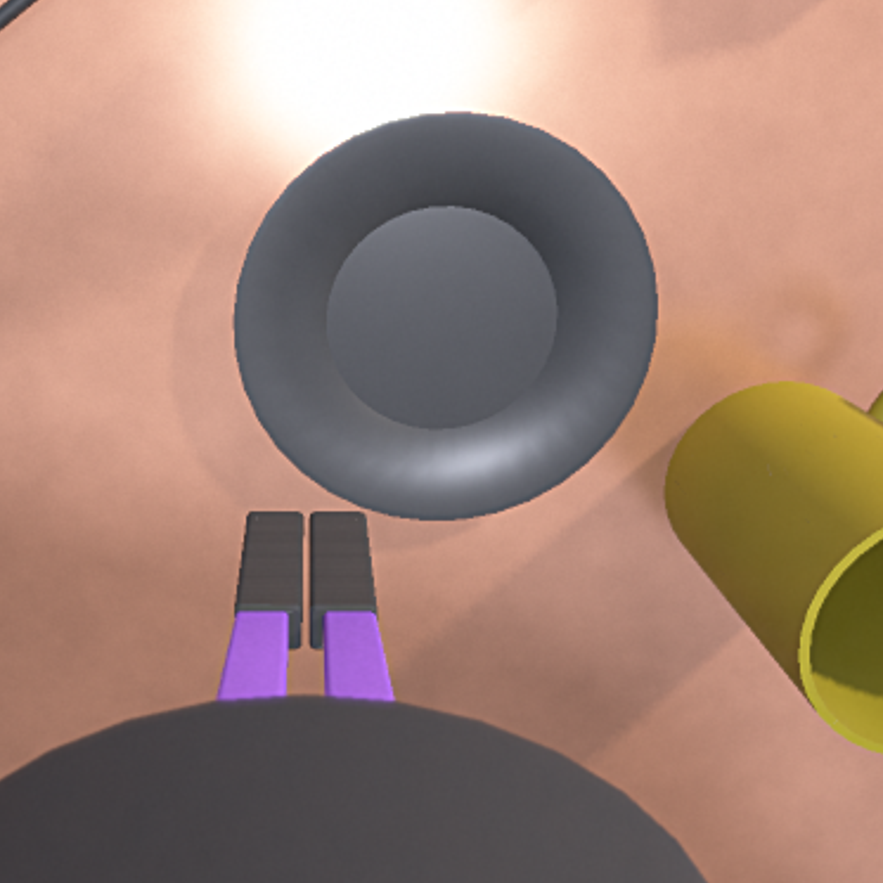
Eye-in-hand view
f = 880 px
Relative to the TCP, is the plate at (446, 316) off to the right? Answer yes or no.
yes

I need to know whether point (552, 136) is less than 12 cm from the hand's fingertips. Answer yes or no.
no

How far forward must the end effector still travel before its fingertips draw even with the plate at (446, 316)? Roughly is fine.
17 cm

